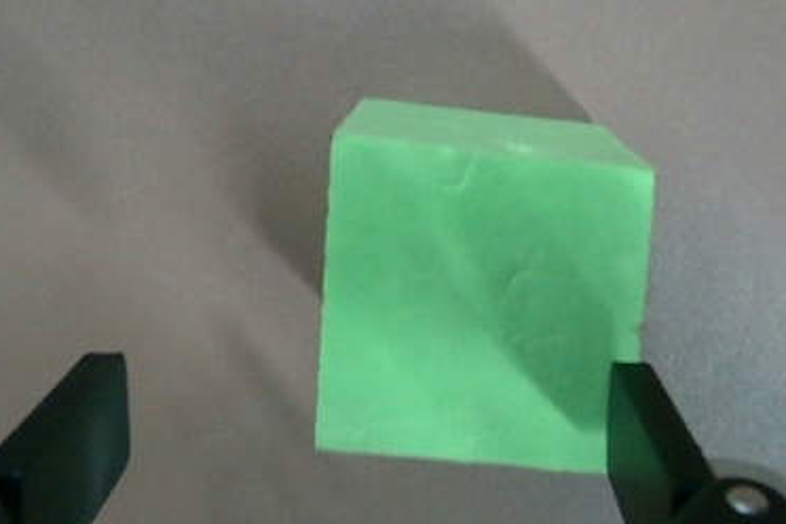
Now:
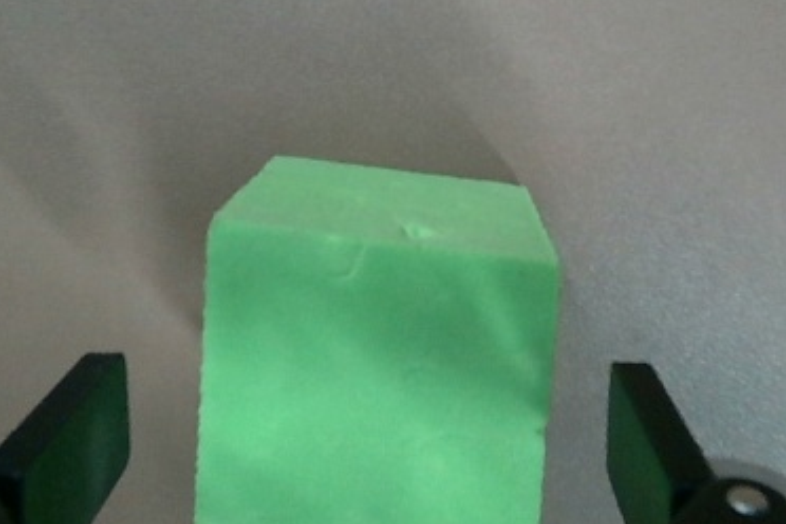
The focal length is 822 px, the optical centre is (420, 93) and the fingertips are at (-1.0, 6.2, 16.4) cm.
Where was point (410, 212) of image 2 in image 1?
[505, 136]
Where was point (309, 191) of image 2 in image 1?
[409, 120]
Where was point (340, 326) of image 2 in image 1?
[452, 230]
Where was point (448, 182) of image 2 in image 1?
[527, 120]
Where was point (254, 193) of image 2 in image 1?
[362, 119]
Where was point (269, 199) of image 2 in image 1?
[377, 123]
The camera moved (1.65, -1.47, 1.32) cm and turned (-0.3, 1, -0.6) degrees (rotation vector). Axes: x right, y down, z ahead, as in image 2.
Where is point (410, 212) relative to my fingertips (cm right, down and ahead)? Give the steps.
In image 1: (505, 136)
Lens distortion: small
With the camera's turn undone = (505, 136) rotated by (0.3, -1, 0.6) degrees = (490, 132)
Parallax in x = 490 - 410 = 80 px
Pixels from centre = 490 - 420 = 70 px
Depth = (focal length * move right - pixels from centre * move ahead) / parallax = (822 * 1.65 - 70 * 1.32) / 80 = (1356.3 - 92.4) / 80 = 1263.9 / 80 = 15.8 cm
Right of the camera = (x - centre x) * depth / focal length = (410 - 420) * 15.8 / 822 = -0.2 cm
Down from the camera = (y - centre y) * depth / focal length = (212 - 93) * 15.8 / 822 = 2.3 cm
Offset = (right, down, depth) - fingertips = (-0.2, 2.3, 15.8) - (-1.0, 6.2, 16.4) = (0.8, -3.9, -0.6) cm
If I closed now, would that point be between the fingertips? no
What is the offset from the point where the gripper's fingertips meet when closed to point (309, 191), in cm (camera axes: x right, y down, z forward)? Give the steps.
In image 1: (409, 120)
Lens distortion: small
With the camera's turn undone = (409, 120) rotated by (0.3, -1, 0.6) degrees = (394, 116)
Parallax in x = 394 - 309 = 85 px
Pixels from centre = 394 - 420 = -26 px
Depth = (focal length * move right - pixels from centre * move ahead) / parallax = (822 * 1.65 - (-26) * 1.32) / 85 = (1356.3 - (-34.32)) / 85 = 1390.62 / 85 = 16.4 cm
Right of the camera = (x - centre x) * depth / focal length = (309 - 420) * 16.4 / 822 = -2.2 cm
Down from the camera = (y - centre y) * depth / focal length = (191 - 93) * 16.4 / 822 = 2.0 cm
Offset = (right, down, depth) - fingertips = (-2.2, 2.0, 16.4) - (-1.0, 6.2, 16.4) = (-1.2, -4.2, 0.0) cm
If I closed now, would that point be between the fingertips? no
